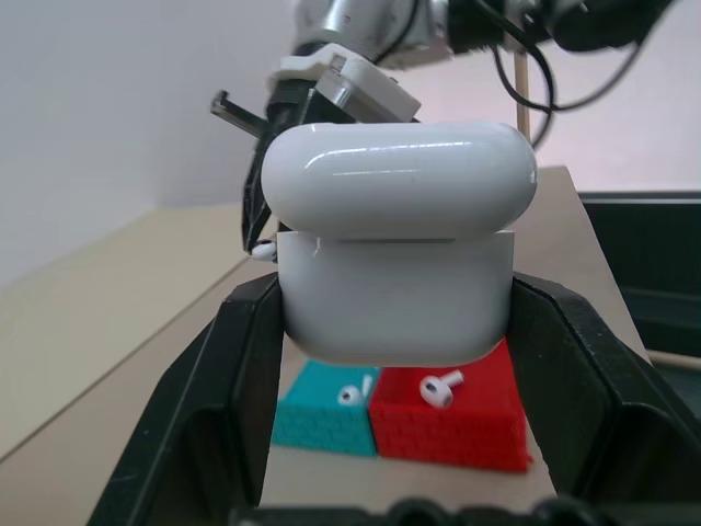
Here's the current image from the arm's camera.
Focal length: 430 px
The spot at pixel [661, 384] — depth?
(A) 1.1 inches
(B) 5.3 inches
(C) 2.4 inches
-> C
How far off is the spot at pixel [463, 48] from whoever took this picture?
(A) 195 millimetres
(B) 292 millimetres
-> B
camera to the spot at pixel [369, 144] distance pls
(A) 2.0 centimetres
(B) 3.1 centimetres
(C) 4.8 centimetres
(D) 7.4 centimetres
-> D
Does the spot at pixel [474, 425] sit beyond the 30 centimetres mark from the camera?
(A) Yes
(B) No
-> B
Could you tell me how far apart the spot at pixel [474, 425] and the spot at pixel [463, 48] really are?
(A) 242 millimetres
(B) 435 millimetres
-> A
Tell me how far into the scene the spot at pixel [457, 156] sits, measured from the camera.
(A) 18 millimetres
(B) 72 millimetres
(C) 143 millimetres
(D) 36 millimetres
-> B
